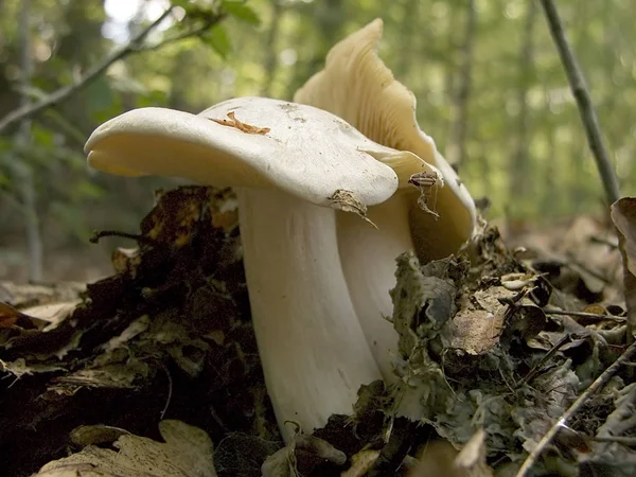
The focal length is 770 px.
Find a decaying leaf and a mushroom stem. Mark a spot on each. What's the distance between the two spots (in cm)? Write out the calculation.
Decaying leaf: at (241, 125), depth: about 21.9 cm
Mushroom stem: at (302, 308), depth: about 24.8 cm
Gap in the image plane: about 5.7 cm
Depth gap = 24.8 - 21.9 = 2.9 cm
Distance = sqrt(gap in the image plane^2 + depth gap^2) = sqrt(5.7^2 + 2.9^2) = 6.4 cm
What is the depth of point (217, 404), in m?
0.259
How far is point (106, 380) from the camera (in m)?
0.250
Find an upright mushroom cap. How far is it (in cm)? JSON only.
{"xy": [250, 148], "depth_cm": 20.4}
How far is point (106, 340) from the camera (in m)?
0.270
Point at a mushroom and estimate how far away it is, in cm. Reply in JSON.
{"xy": [314, 214], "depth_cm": 25.3}
